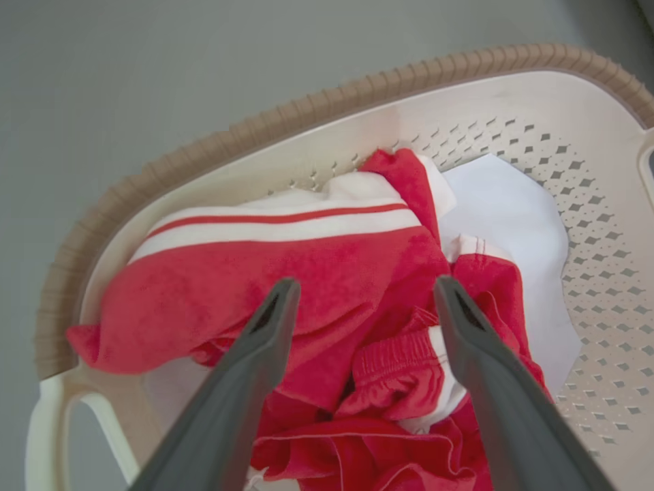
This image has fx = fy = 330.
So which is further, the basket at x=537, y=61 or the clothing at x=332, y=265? basket
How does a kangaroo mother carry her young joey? She carries it in a pouch on her belly.
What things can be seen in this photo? There is a pale basket with red and white clothing and a flat whitish piece inside it, a grey floor, and two dark gripper fingers.
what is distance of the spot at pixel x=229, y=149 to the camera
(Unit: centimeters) 14.3
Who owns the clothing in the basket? The photo doesn't show who owns it, so I can't tell.
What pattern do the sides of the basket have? The sides have rows of small holes, many of them diamond-shaped.
